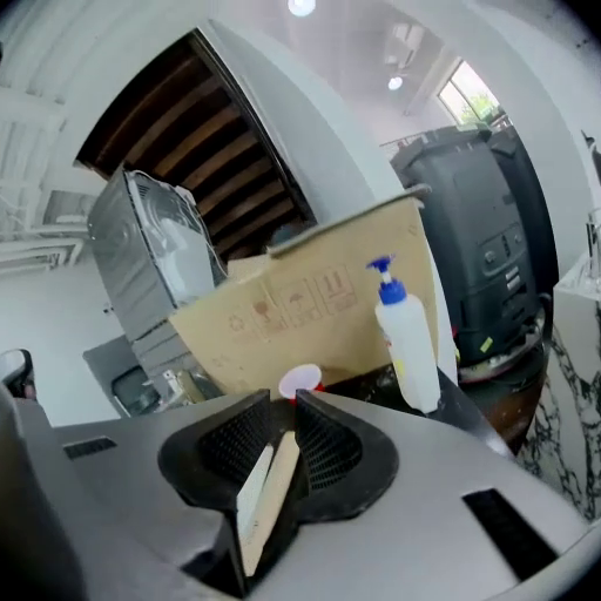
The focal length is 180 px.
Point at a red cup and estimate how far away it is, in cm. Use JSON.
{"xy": [302, 379], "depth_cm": 27.3}
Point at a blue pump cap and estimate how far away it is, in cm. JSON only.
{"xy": [391, 291], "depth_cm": 18.3}
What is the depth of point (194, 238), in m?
0.865
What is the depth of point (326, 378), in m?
0.327
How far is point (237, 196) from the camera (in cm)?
167.1
